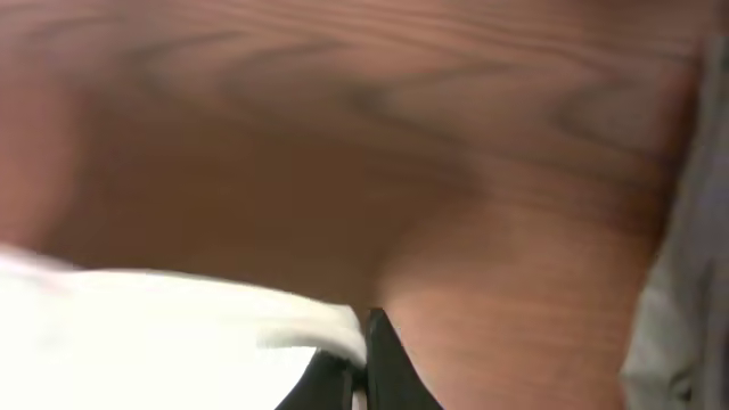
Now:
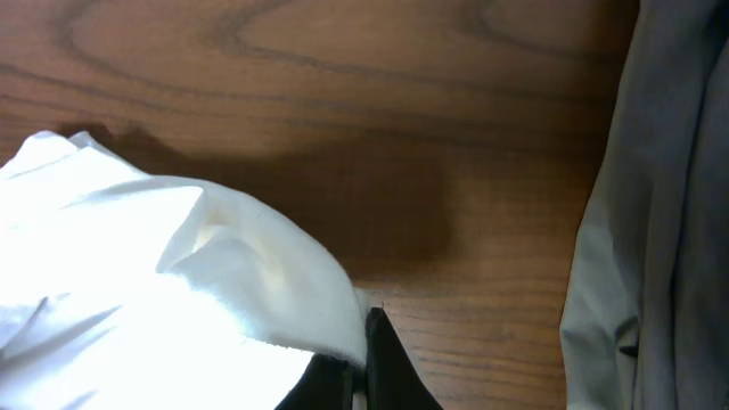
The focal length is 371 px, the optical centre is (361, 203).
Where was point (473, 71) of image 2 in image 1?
[561, 156]
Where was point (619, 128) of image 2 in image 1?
[682, 217]
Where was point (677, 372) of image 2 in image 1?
out of view
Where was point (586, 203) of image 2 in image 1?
[646, 271]
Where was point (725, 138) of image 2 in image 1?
out of view
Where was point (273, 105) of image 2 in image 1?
[396, 161]
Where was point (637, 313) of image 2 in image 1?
[695, 364]
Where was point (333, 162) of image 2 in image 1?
[440, 212]
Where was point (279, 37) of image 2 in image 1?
[407, 109]
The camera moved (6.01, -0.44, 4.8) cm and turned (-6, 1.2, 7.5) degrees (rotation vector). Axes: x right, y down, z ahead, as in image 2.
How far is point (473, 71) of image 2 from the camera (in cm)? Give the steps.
Same point in image 1: (561, 156)
Lens distortion: small
Without the rotation = (561, 156) rotated by (6, -1.2, -7.5) degrees = (545, 91)
Disparity in x = 545 - 473 = 72 px
Pixels from centre = 545 - 361 = 184 px
Depth = (focal length * move right - pixels from centre * move ahead) / disparity = (371 * 6.01 - 184 * 4.8) / 72 = (2229.71 - 883.2) / 72 = 1346.51 / 72 = 18.7 cm
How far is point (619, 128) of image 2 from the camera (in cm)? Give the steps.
Same point in image 1: (682, 217)
Lens distortion: small
Without the rotation = (682, 217) rotated by (6, -1.2, -7.5) degrees = (668, 137)
Disparity in x = 668 - 619 = 49 px
Pixels from centre = 668 - 361 = 307 px
Depth = (focal length * move right - pixels from centre * move ahead) / disparity = (371 * 6.01 - 307 * 4.8) / 49 = (2229.71 - 1473.6) / 49 = 756.11 / 49 = 15.4 cm
